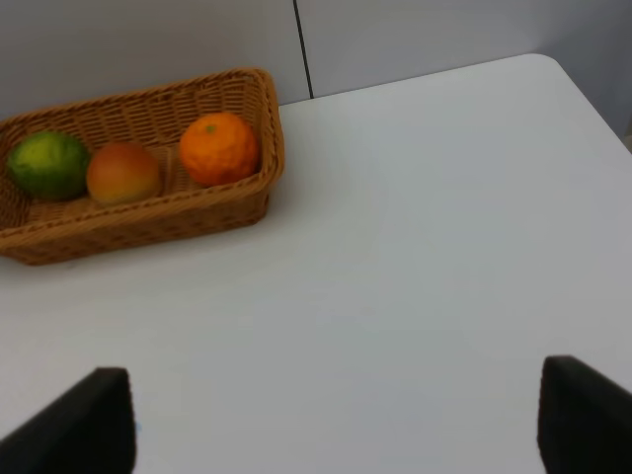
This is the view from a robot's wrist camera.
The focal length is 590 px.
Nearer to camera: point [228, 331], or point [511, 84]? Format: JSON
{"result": "point [228, 331]"}
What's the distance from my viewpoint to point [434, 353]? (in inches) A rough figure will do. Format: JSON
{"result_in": 17}
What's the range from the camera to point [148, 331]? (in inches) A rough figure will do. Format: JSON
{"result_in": 19}
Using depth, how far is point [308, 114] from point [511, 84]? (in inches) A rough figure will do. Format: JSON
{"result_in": 8}
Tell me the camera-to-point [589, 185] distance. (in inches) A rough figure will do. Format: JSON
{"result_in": 20}
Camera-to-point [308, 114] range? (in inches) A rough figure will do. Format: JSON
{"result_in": 25}
